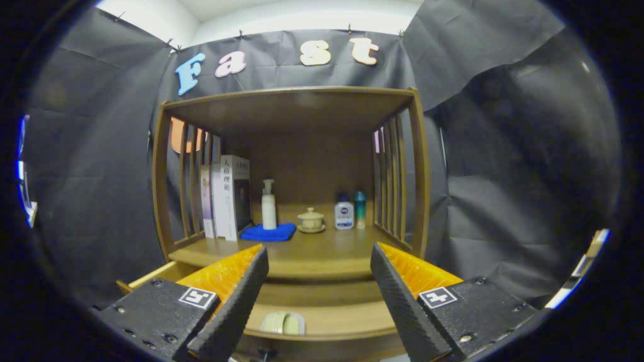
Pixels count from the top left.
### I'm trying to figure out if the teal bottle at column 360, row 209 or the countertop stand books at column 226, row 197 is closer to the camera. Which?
countertop stand books

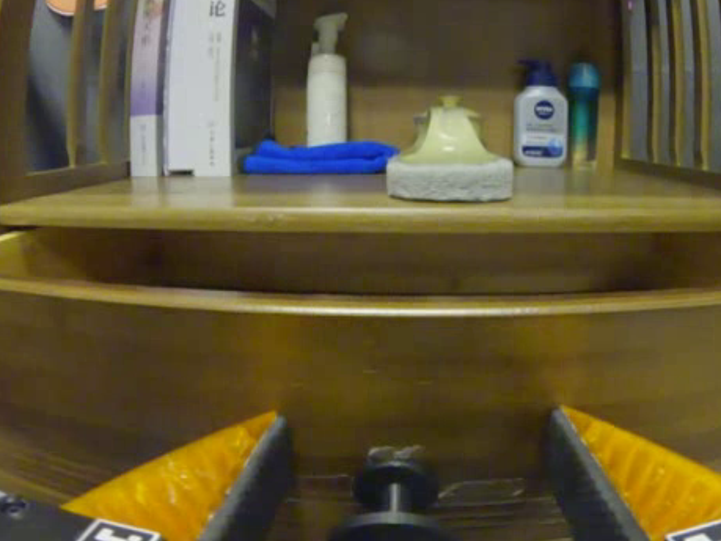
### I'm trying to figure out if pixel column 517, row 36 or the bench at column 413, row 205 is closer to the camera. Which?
bench at column 413, row 205

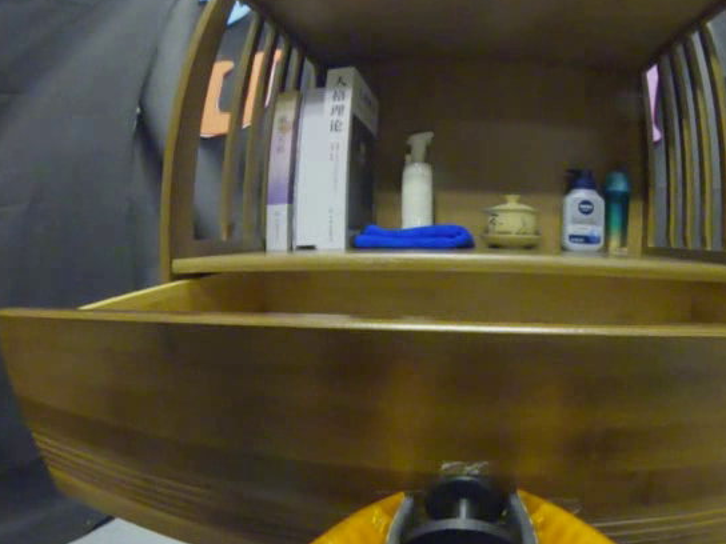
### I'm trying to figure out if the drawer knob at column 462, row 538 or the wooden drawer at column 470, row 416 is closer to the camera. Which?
drawer knob

